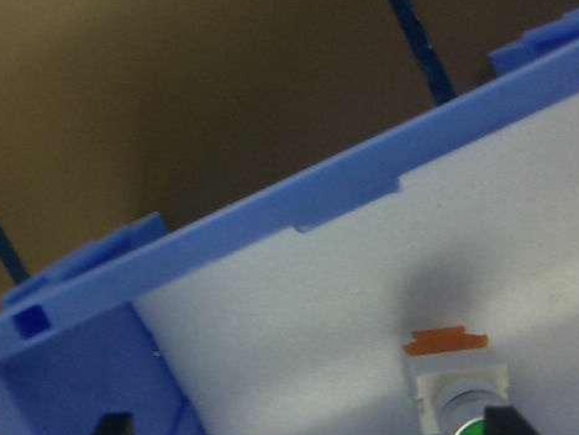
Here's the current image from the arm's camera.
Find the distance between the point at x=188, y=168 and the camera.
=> About 28.8 centimetres from the camera.
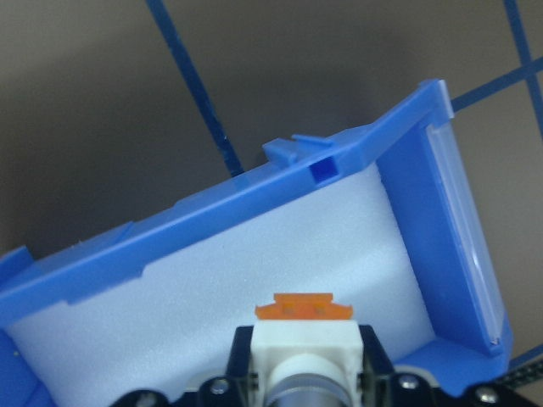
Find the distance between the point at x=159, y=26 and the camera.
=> About 26.2 centimetres from the camera.
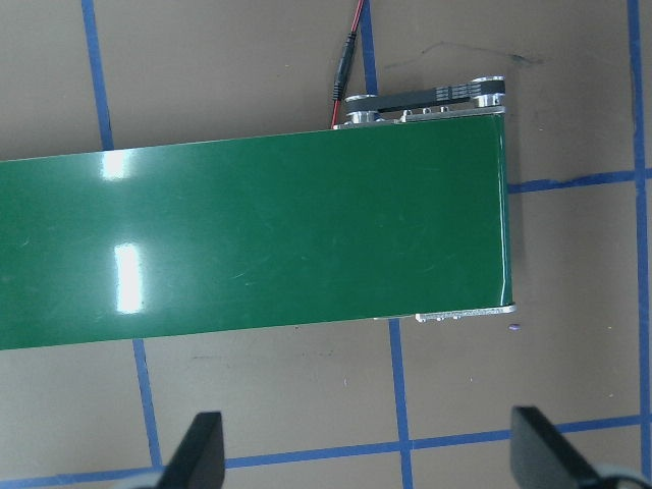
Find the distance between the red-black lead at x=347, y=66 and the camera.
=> About 41.7 centimetres from the camera.
